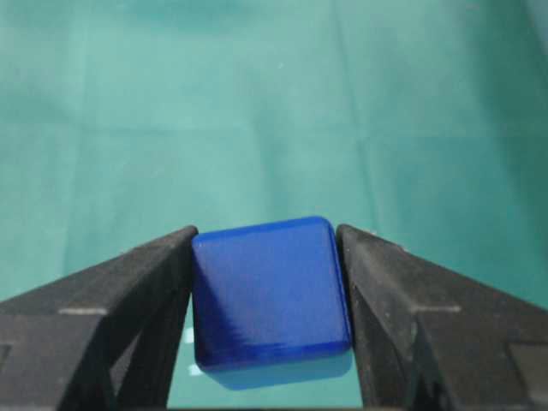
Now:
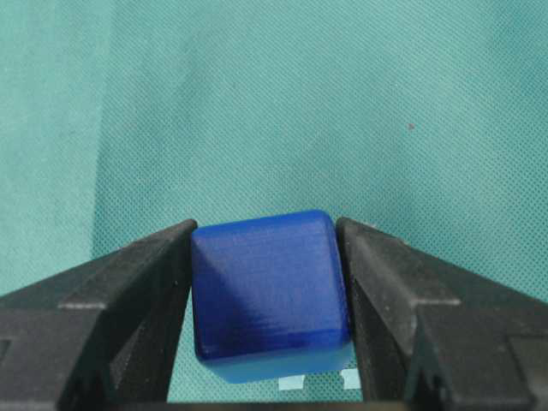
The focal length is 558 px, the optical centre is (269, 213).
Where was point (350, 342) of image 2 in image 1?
moved
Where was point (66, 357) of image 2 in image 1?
on the gripper
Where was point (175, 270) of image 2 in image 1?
on the gripper
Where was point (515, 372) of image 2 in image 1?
on the gripper
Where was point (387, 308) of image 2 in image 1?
on the gripper
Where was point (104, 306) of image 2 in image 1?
on the gripper
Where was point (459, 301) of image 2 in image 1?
on the gripper
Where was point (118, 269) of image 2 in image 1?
on the gripper
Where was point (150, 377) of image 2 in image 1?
on the gripper
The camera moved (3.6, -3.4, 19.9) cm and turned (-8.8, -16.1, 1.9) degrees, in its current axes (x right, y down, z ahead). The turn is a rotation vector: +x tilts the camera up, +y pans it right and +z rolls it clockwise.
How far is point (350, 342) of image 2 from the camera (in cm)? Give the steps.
In image 1: it moved, so can't triangulate
Depth by eye ~ 12.9 cm
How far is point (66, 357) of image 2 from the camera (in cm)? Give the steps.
In image 1: it moves with the camera, so can't triangulate
Depth by eye ~ 7.9 cm
